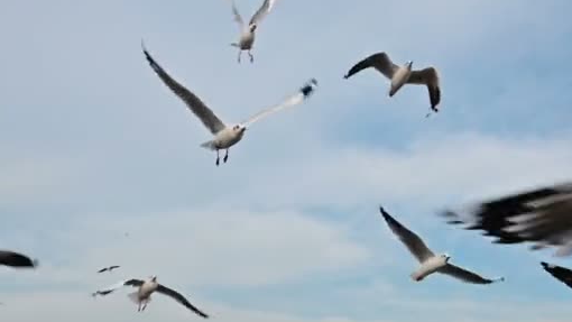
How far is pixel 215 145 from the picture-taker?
1210 centimetres

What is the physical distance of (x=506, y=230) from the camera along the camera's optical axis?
7.93 feet

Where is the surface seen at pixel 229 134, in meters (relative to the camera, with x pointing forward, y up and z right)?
(12.09, 0.32, -0.67)

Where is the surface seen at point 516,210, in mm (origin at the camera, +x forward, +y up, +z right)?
(2408, -118, 549)

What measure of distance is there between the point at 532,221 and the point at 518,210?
0.18 ft

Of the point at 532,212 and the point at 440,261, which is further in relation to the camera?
the point at 440,261

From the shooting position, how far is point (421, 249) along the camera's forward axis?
13.6m

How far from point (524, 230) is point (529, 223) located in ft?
0.08

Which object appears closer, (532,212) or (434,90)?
(532,212)

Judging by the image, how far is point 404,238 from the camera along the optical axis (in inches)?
519

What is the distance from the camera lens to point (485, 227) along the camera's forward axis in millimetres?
2390

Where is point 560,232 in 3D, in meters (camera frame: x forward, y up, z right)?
(2.46, -0.18, 0.67)

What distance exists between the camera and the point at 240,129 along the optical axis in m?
12.1

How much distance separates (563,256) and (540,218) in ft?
0.38

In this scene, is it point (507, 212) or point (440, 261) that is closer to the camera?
point (507, 212)

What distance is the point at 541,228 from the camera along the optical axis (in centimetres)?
246

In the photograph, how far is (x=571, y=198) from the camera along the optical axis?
8.02 feet

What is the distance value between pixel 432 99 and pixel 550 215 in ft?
35.7

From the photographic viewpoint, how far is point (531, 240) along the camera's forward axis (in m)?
2.48

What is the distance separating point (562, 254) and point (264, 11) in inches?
420
